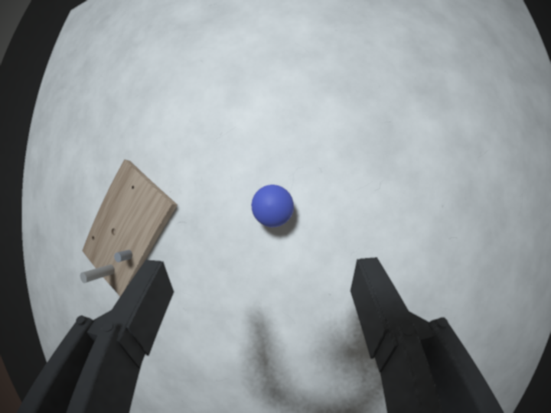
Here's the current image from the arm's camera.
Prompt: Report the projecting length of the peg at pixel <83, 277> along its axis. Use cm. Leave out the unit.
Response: 5

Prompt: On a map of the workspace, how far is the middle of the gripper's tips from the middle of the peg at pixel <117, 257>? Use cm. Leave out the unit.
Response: 19

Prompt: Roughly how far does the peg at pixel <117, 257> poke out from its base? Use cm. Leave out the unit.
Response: 2

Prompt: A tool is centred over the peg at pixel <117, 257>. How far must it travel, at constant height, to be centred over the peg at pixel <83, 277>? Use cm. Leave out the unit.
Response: 4

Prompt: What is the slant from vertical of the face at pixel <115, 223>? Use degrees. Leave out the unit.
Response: 90

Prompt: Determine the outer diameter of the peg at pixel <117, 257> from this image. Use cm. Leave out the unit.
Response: 1

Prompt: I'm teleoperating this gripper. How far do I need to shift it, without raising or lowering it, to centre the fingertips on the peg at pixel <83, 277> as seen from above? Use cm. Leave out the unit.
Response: 23

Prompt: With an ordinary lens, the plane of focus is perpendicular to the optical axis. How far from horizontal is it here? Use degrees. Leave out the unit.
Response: 8

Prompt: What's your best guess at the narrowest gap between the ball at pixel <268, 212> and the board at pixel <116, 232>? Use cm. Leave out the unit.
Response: 9

